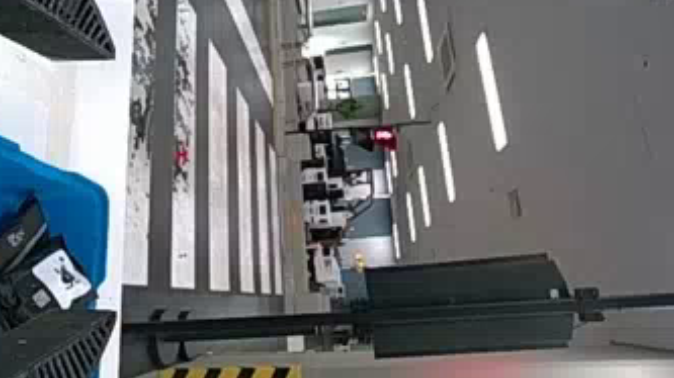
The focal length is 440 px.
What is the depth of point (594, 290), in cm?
150.2
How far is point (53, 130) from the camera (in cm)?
58.9
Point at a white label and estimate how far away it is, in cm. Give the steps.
Pixel: (55, 271)
Edges: (46, 259), (77, 297)
Size in the image = √((77 - 46)² + (297 - 259)²) = 49 px
Actual size ≈ 5.3 cm
Depth = focal length × actual size / size in the image = 440 × 5.3 / 49 = 47.6 cm
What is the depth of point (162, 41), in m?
2.94
